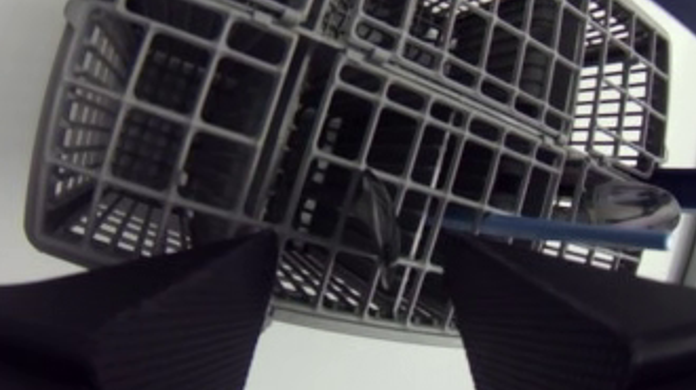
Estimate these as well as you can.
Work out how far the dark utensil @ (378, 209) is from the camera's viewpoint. About 5 in
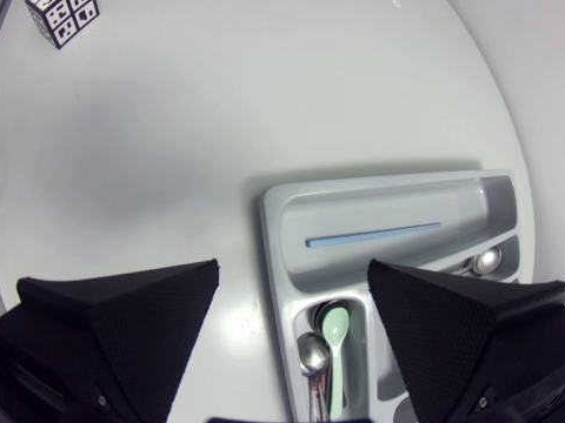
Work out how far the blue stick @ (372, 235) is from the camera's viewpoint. About 10 in
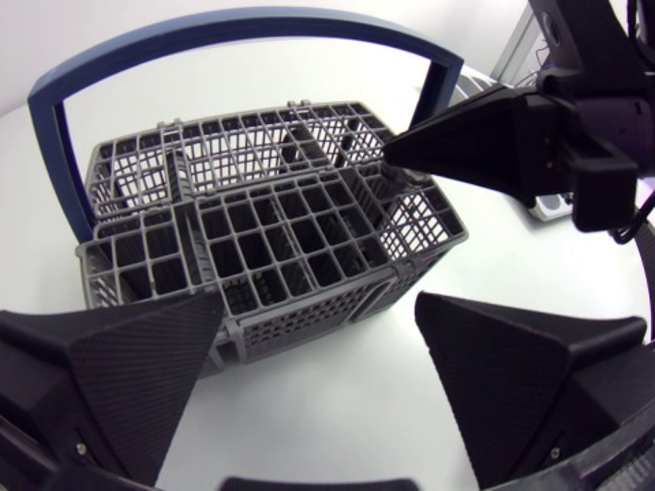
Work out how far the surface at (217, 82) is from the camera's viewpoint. About 17 in
